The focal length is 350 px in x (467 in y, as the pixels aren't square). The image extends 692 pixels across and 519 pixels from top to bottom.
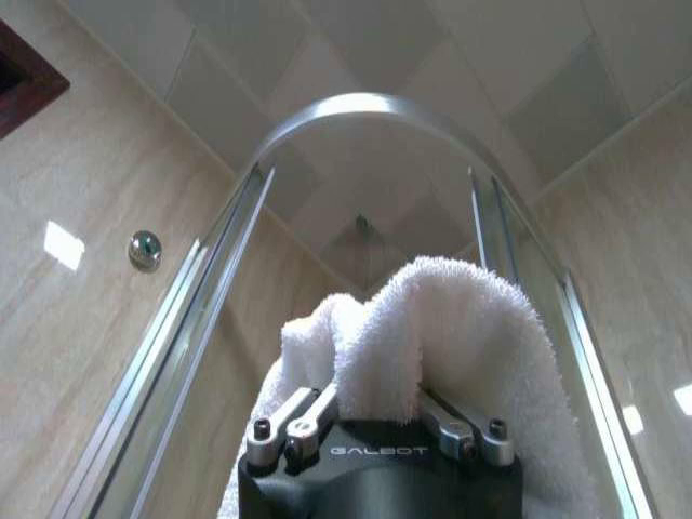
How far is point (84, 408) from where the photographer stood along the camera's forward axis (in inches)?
33.45

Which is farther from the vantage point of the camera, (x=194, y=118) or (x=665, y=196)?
(x=194, y=118)

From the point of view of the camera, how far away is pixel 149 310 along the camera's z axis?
104.1 cm

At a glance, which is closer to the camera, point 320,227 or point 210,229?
point 210,229

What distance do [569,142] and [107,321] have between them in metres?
1.513

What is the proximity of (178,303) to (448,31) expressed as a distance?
1.043m

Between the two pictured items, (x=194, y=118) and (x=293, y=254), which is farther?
(x=293, y=254)

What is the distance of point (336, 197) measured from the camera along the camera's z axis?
56.71 inches

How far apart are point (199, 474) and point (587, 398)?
39.93 inches

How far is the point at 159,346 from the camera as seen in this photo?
97.5 centimetres

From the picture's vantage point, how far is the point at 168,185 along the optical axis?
1242mm

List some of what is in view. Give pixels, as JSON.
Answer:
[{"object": "white towel", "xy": [433, 336]}]

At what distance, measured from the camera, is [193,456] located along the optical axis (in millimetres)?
979

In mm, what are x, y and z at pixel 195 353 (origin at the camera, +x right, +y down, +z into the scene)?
(-266, 114, 600)

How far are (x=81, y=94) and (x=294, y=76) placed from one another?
69.2 centimetres

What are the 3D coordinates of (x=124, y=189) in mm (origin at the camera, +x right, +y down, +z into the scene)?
(-727, -180, 1125)

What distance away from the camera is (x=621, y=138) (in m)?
1.169

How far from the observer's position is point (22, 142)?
97.1cm
